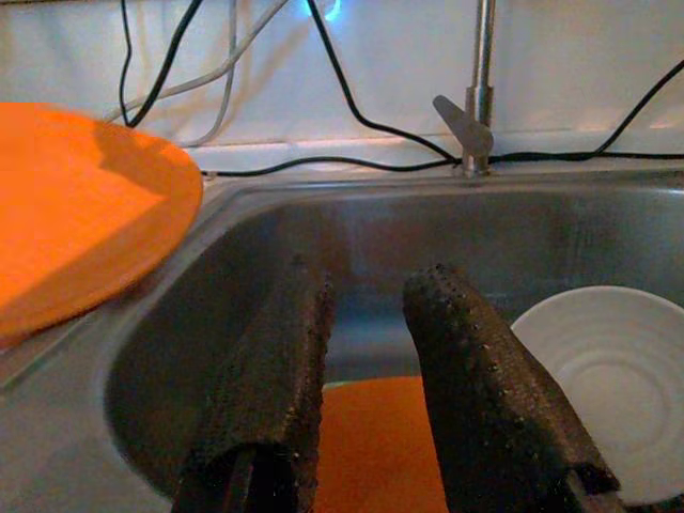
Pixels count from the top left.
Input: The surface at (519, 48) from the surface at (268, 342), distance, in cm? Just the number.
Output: 51.0
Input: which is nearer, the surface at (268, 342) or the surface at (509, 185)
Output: surface at (268, 342)
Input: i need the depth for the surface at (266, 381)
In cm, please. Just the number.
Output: 6.1
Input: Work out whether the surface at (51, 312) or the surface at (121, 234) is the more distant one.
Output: surface at (121, 234)
